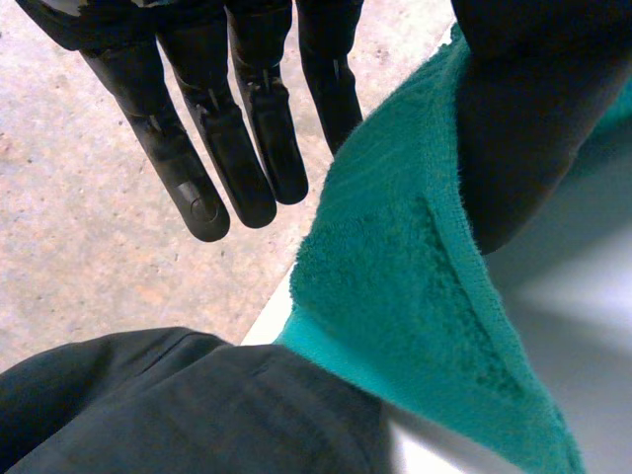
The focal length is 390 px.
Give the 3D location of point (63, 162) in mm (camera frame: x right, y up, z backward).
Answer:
(-338, 104, -513)

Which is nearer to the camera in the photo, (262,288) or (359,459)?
(359,459)

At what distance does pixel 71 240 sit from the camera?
0.52 meters

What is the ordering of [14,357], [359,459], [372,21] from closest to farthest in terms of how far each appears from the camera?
[359,459], [14,357], [372,21]

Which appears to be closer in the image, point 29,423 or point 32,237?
point 29,423

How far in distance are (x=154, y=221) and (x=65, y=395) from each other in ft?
1.37

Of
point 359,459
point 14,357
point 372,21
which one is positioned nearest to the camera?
point 359,459

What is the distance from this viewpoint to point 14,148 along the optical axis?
1.628 feet

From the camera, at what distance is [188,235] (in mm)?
563

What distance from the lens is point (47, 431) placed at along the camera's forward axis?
0.493 ft

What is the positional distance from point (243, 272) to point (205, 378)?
1.434 ft

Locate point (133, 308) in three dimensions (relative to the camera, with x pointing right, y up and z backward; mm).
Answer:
(-258, -96, -544)

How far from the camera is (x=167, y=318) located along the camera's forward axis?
21.94 inches

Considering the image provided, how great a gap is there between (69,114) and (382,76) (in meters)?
0.47

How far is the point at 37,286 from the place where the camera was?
508 mm

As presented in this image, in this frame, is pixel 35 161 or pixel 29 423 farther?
pixel 35 161

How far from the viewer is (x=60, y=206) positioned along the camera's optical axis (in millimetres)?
514

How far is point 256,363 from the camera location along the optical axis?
0.561ft

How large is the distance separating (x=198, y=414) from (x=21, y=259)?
0.50 m

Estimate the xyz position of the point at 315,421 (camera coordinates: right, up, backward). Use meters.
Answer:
(-0.001, -0.069, -0.148)

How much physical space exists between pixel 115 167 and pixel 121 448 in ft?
1.60

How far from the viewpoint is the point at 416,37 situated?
0.67 m

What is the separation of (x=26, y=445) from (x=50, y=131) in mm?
490
